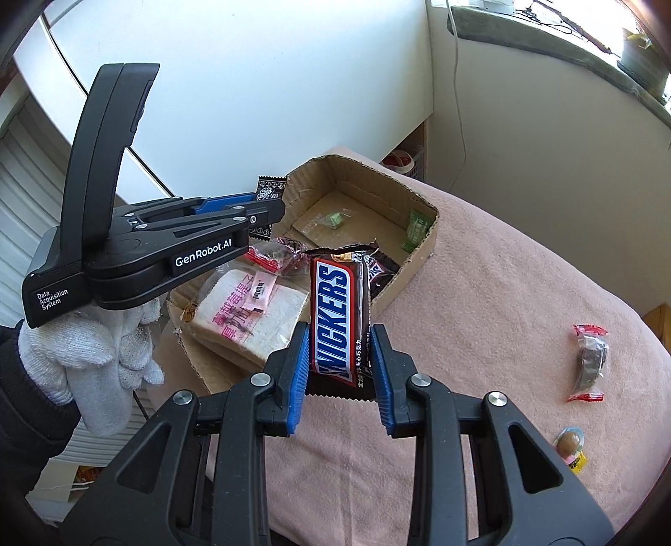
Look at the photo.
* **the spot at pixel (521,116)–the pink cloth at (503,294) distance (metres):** 0.463
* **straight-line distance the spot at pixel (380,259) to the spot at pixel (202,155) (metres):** 0.230
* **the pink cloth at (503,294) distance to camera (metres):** 0.223
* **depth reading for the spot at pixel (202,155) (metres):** 0.248
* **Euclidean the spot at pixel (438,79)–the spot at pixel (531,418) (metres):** 0.687
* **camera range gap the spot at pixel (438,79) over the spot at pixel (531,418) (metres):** 0.322
